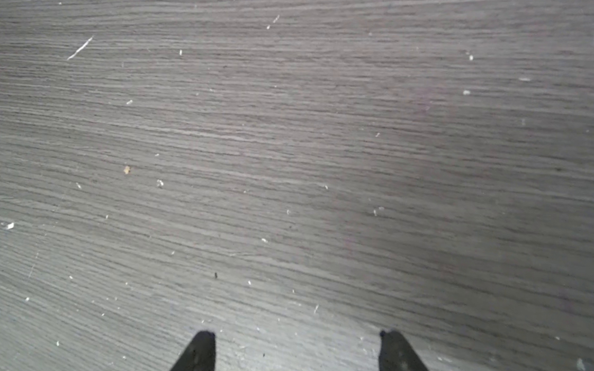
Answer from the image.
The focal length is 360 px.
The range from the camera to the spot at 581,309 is 0.128m.
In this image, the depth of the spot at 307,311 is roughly 0.162m.
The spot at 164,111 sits 0.199m from the camera.
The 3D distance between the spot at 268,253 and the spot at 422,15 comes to 0.124m.
